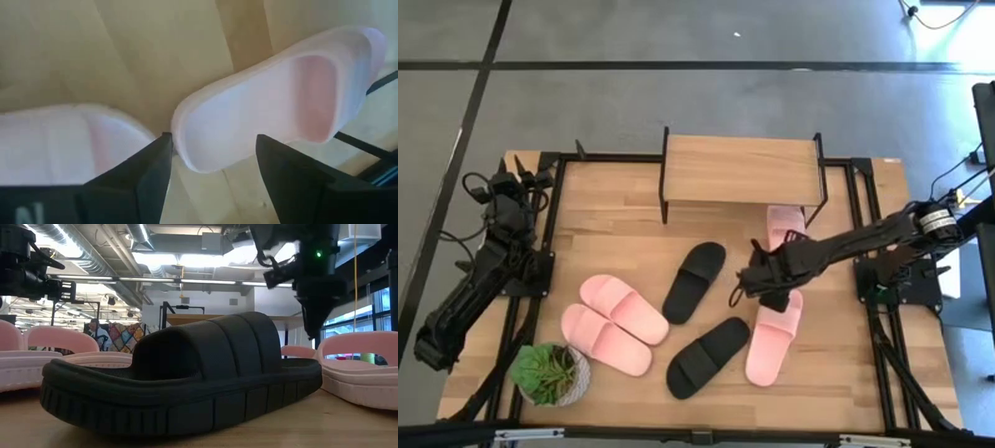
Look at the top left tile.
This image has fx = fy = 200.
Please report the left/right offset of the shelf-side slide @ (280, 93) from the gripper. Use cm. 7.5 cm right
Looking down the gripper's axis, how far ahead of the tips is the shelf-side slide @ (280, 93) (cm)? 11.0 cm
